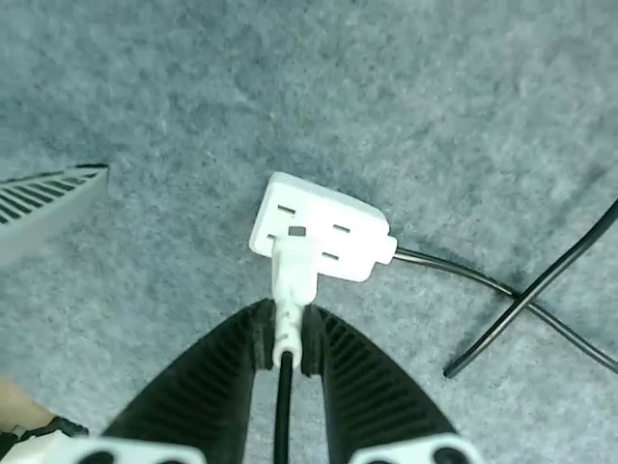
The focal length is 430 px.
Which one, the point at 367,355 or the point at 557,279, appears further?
the point at 557,279

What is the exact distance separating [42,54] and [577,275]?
231 mm

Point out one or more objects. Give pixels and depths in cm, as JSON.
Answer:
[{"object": "slim white plug", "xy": [292, 272], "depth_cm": 13.6}, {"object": "white socket block", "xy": [338, 227], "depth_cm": 16.3}]

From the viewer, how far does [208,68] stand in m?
0.163

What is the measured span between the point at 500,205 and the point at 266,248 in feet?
0.316

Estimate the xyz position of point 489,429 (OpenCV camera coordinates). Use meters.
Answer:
(0.083, 0.096, 0.214)

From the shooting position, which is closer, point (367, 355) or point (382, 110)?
point (367, 355)

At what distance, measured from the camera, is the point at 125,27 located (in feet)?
0.523

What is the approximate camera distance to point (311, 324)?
0.120m

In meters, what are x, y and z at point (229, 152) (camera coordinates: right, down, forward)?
(-0.036, -0.032, 0.173)

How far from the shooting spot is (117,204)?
181mm

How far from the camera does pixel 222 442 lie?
8.0cm

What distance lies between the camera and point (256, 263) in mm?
188

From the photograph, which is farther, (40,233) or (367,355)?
(40,233)

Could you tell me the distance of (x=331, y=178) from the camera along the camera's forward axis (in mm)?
175

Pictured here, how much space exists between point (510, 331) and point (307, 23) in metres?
0.154

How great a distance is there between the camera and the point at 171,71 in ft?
0.537

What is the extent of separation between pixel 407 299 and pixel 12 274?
175mm
